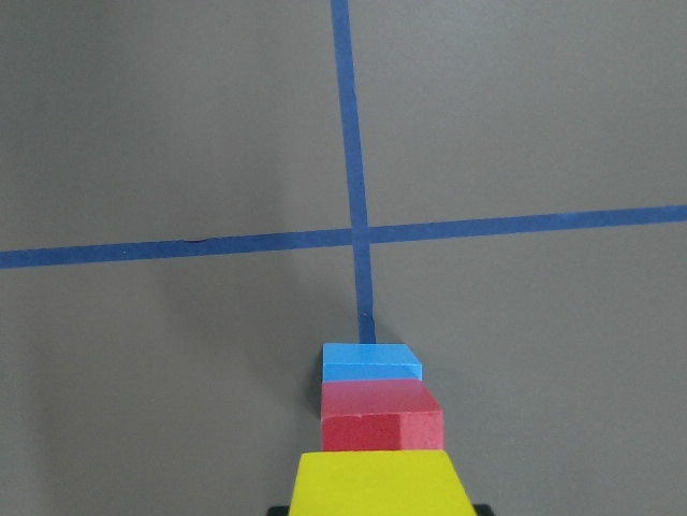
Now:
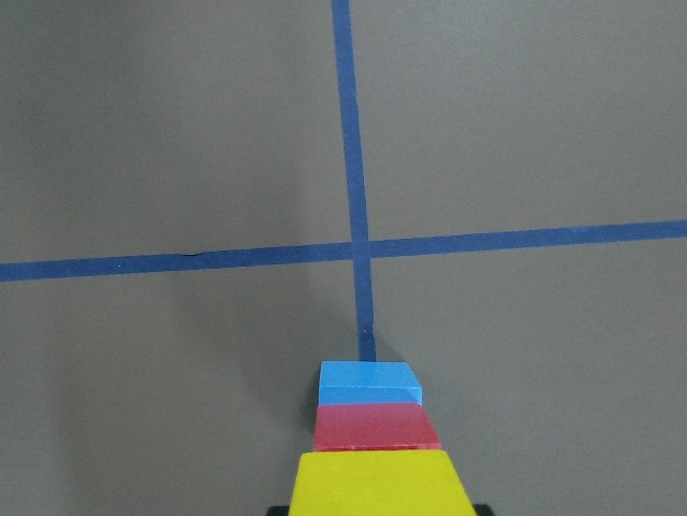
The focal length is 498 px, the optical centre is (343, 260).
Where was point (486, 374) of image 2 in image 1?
[482, 356]
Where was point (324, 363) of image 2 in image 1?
[326, 346]
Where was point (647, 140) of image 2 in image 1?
[633, 129]
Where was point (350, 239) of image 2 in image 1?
[350, 225]
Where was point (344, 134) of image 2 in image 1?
[343, 124]
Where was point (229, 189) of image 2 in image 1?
[232, 177]
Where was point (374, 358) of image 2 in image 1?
[374, 340]
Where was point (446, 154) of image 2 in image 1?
[441, 143]
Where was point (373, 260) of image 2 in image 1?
[372, 246]
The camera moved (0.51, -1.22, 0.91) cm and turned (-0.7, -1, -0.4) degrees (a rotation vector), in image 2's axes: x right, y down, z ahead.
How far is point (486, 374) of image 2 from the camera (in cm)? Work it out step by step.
Same point in image 1: (482, 356)
Lens distortion: small
Without the rotation = (482, 356) rotated by (0.7, 1, 0.4) degrees = (490, 351)
Disparity in y = 351 − 374 = -23 px
Pixels from centre = 351 − 260 = 91 px
Depth = (focal length × move down − pixels from centre × move ahead) ÷ disparity = (498 × (-1.22) − 91 × 0.91) ÷ (-23) = (-607.56 − 82.81) ÷ (-23) = -690.37 ÷ (-23) = 30.0 cm
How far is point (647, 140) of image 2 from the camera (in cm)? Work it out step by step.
Same point in image 1: (633, 129)
Lens distortion: small
Without the rotation = (633, 129) rotated by (0.7, 1, 0.4) degrees = (647, 123)
Disparity in y = 123 − 140 = -17 px
Pixels from centre = 123 − 260 = -137 px
Depth = (focal length × move down − pixels from centre × move ahead) ÷ disparity = (498 × (-1.22) − (-137) × 0.91) ÷ (-17) = (-607.56 − (-124.67)) ÷ (-17) = -482.89 ÷ (-17) = 28.4 cm
